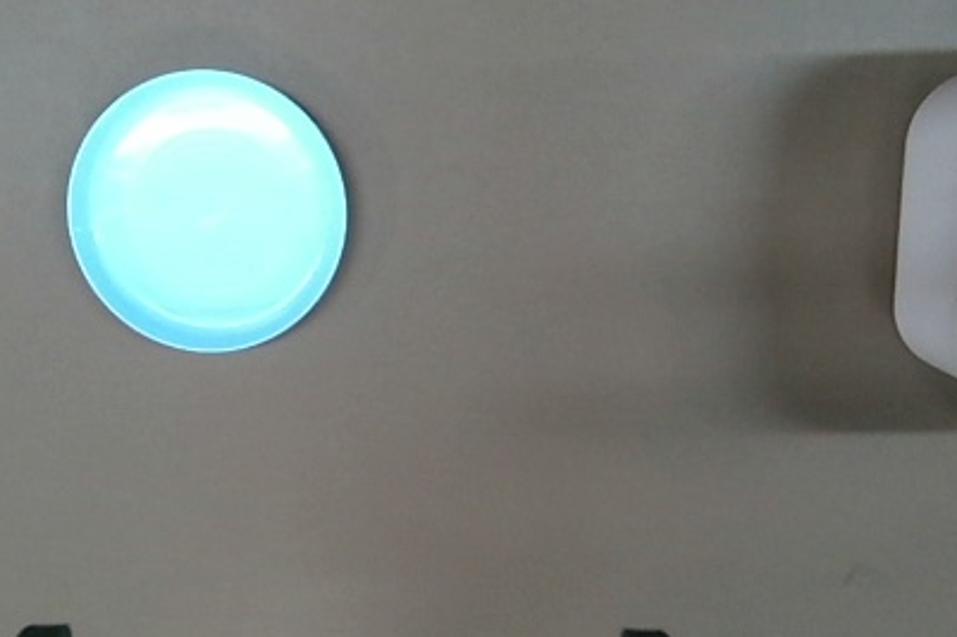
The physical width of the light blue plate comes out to 18cm.
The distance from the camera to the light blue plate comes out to 62cm.
